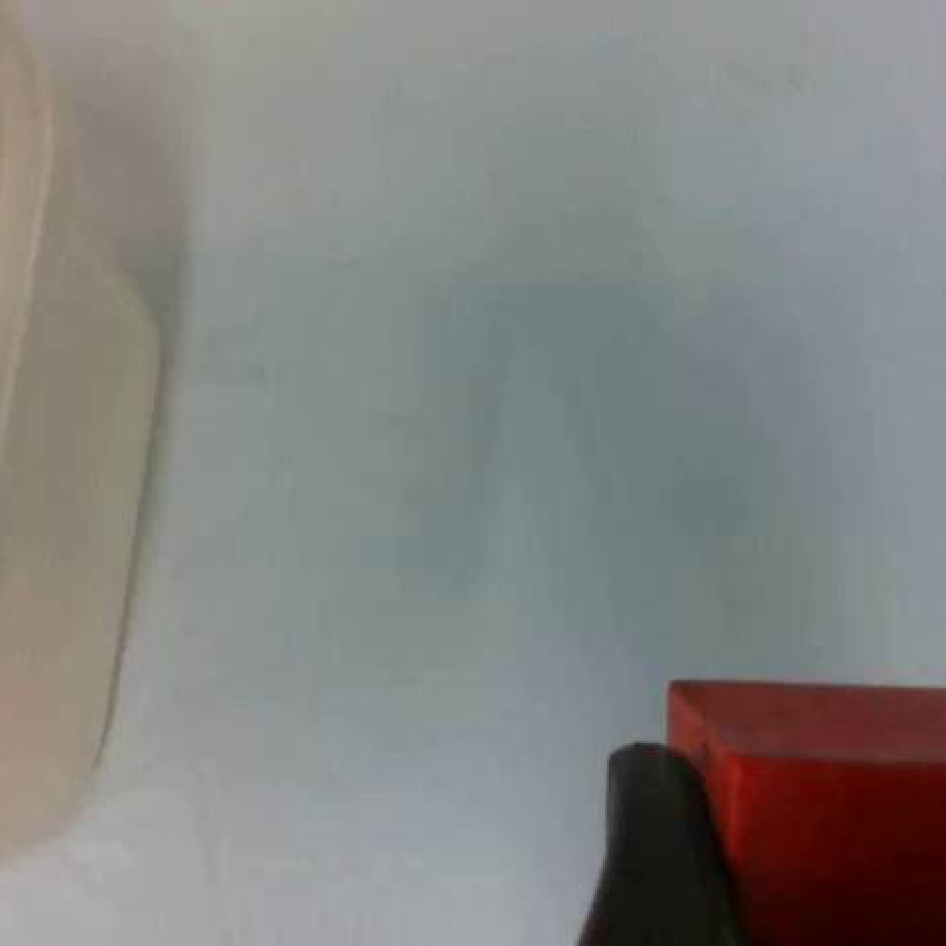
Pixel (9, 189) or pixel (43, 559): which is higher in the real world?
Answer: pixel (9, 189)
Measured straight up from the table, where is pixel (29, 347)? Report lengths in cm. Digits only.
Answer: 12.8
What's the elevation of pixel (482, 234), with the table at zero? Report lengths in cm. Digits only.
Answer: 0.0
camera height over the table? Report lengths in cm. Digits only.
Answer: 38.5
